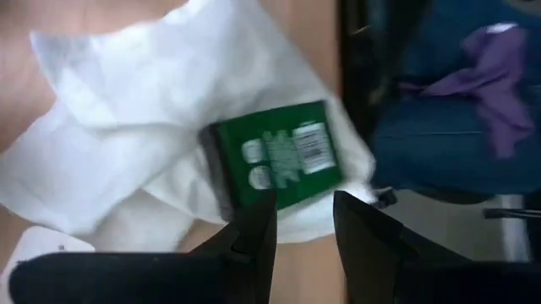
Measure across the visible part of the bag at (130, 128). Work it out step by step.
True span ≈ 20.2 cm
Opposite edges: (5, 152), (329, 91)
Span in the image = √((329 - 5)² + (152 - 91)²) = 330 px
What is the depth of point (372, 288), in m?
0.070
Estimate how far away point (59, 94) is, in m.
0.133
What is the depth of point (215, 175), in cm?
15.5
